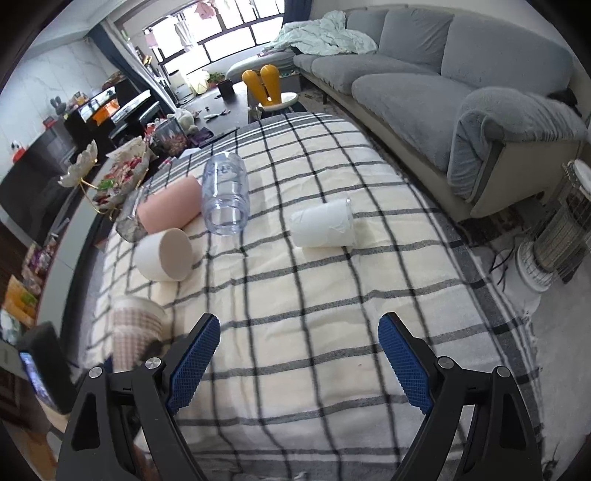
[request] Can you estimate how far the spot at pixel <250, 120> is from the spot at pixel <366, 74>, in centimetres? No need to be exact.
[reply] 69 centimetres.
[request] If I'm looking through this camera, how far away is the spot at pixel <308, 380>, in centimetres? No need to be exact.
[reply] 18 centimetres.
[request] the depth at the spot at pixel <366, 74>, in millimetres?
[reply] 867 millimetres.
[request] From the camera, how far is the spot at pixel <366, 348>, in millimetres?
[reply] 188 millimetres.
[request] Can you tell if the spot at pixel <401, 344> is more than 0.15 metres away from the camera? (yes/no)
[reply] No.
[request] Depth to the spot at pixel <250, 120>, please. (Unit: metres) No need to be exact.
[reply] 0.76 metres.
